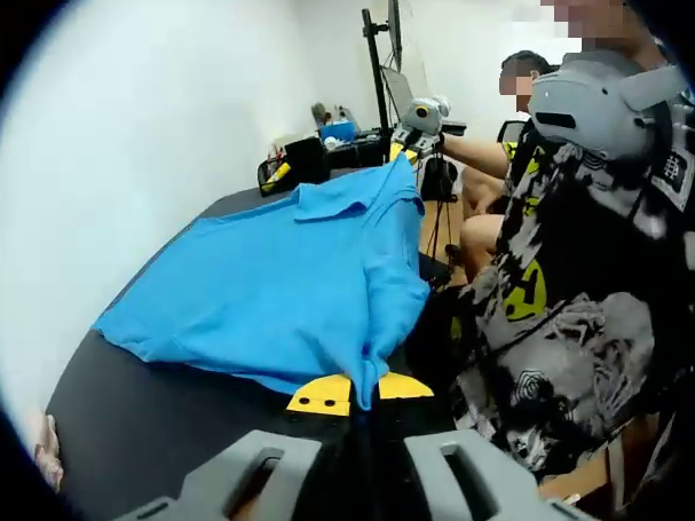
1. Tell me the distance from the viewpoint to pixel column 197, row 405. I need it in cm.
Around 17.8 centimeters.
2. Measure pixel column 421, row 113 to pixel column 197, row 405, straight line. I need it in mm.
Looks like 569 millimeters.
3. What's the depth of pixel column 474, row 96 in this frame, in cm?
Pixel column 474, row 96 sits about 168.7 centimeters away.
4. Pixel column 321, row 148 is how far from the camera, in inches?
Roughly 27.7 inches.
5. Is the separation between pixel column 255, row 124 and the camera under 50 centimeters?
no
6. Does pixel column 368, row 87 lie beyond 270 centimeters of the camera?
no
